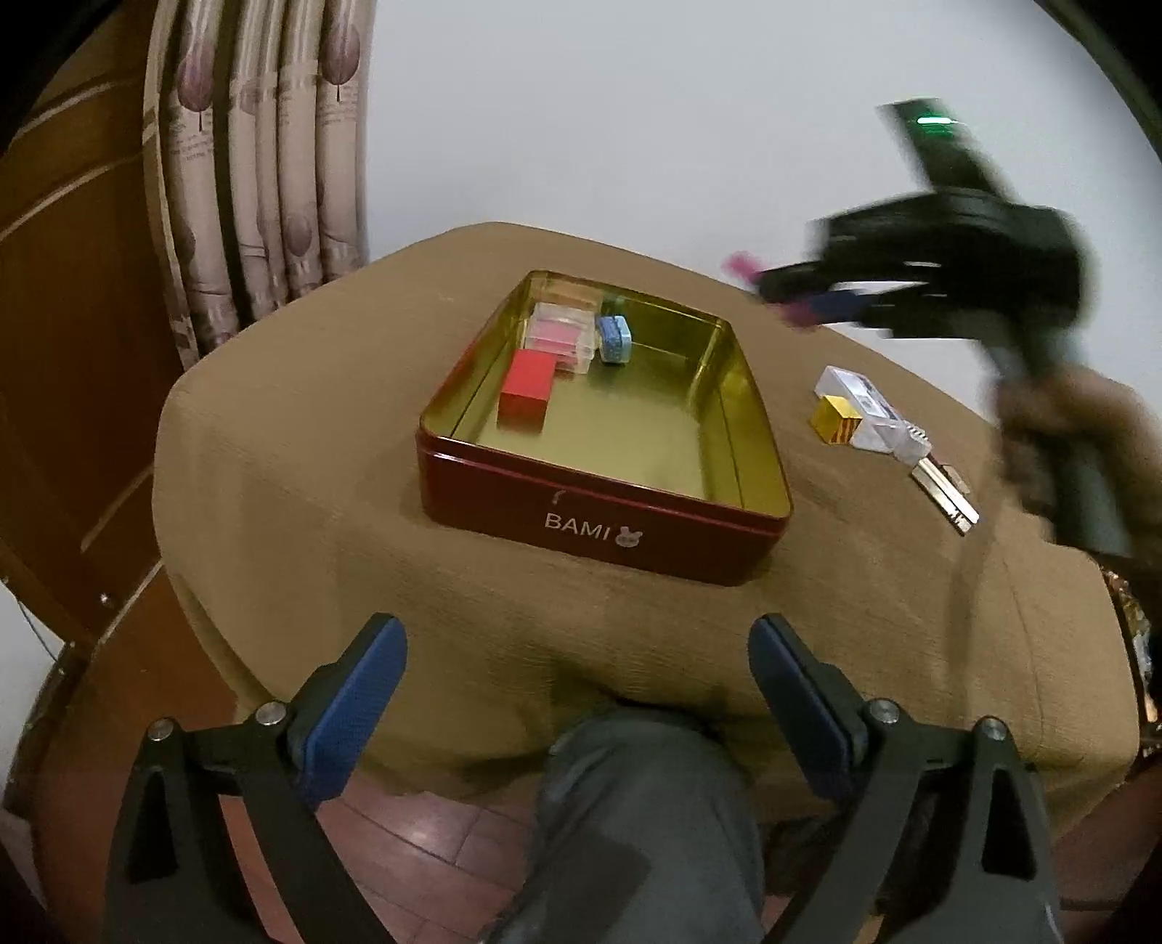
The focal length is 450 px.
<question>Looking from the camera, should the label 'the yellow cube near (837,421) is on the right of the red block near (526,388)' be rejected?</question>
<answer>no</answer>
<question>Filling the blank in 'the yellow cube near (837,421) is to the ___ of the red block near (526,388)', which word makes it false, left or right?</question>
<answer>left</answer>
